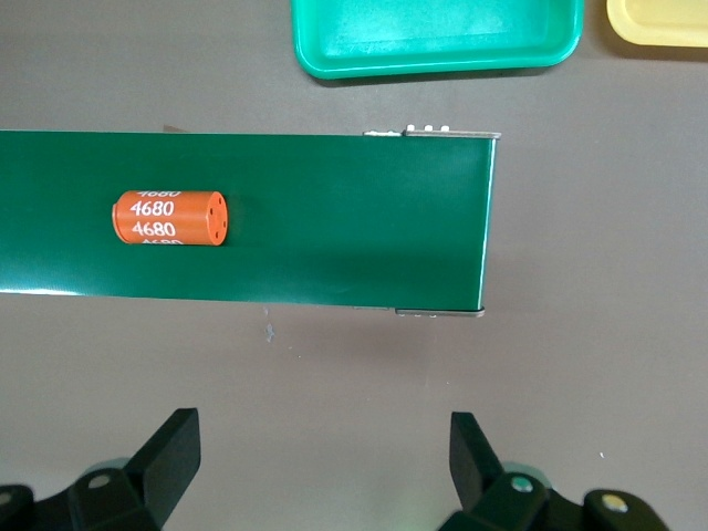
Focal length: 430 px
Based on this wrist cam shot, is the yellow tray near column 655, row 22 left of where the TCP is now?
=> No.
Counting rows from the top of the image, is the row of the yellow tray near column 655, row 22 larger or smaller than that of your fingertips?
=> Smaller.
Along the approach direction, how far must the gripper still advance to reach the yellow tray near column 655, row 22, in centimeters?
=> Around 24.1 centimeters.
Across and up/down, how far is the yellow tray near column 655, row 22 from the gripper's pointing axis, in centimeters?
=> Right 27.8 centimeters; up 25.1 centimeters.
